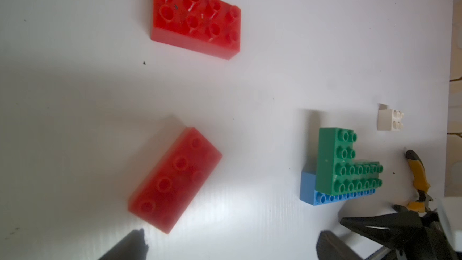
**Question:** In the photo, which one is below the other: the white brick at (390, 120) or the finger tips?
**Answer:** The finger tips

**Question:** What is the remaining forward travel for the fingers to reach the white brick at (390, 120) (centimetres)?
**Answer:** 19.6 centimetres

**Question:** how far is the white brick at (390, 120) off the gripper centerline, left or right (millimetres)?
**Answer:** Right by 246 millimetres

